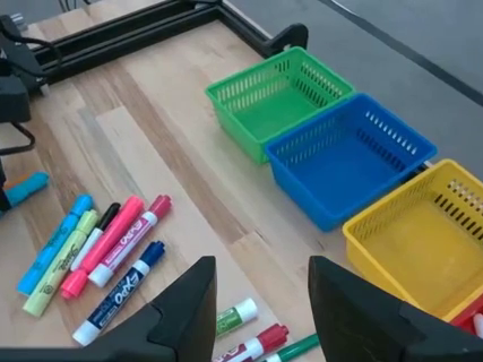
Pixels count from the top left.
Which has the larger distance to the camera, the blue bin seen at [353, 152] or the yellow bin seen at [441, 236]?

blue bin

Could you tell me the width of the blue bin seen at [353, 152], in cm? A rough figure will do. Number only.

15

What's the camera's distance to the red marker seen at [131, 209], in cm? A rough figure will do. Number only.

40

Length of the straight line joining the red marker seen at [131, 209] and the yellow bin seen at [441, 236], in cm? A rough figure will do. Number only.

34

